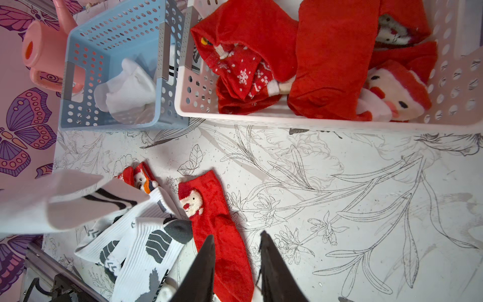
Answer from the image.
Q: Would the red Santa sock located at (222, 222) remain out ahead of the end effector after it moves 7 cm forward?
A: Yes.
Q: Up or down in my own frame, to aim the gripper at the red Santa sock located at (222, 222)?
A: Down.
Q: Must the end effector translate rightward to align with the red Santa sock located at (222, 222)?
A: No.
